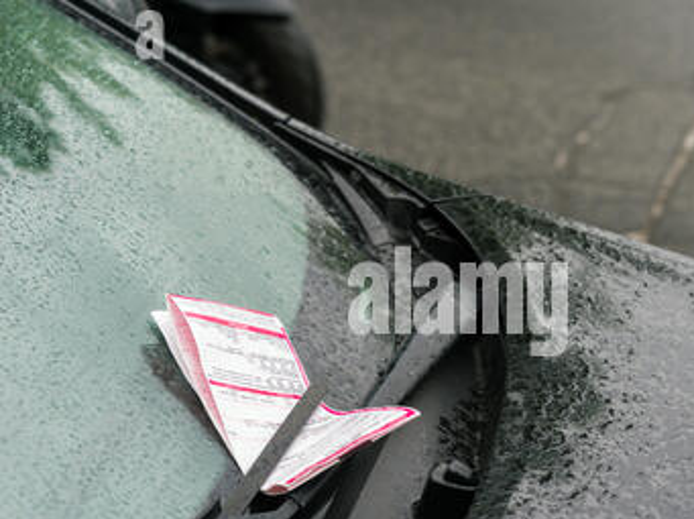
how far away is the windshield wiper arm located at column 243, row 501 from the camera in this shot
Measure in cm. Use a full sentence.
Looking through the camera, the windshield wiper arm located at column 243, row 501 is about 135.0 centimetres away.
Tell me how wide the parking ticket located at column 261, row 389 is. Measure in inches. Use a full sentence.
The span of the parking ticket located at column 261, row 389 from edge to edge is 3.7 inches.
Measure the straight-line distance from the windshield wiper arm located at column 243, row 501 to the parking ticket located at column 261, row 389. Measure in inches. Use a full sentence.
The estimated distance from the parking ticket located at column 261, row 389 to the windshield wiper arm located at column 243, row 501 is 5.4 inches.
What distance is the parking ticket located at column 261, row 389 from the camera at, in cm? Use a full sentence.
The z-distance from the camera to the parking ticket located at column 261, row 389 is 146.1 centimetres.
